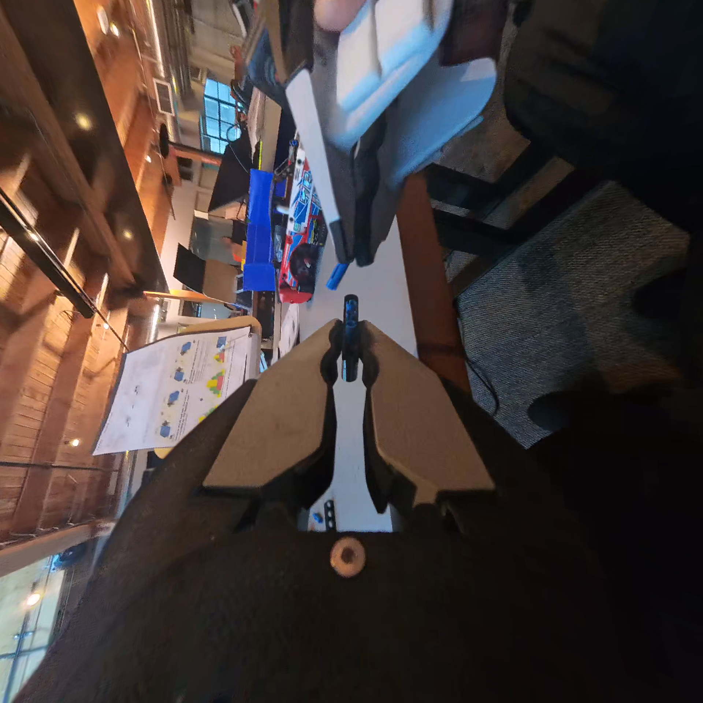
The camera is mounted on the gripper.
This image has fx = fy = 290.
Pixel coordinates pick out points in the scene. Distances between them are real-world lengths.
spatial distance pixel column 508, row 165 to pixel column 192, row 56 = 660.5 cm.
camera range to pixel column 425, row 628 = 4.2 cm.
range pixel column 490, row 322 to pixel column 59, row 188 = 623.7 cm.
distance from pixel column 179, row 501 to pixel column 59, row 389 = 649.3 cm.
depth to pixel column 179, row 501 = 6.2 cm.
sensor-to-pixel column 59, row 389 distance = 464.3 cm.
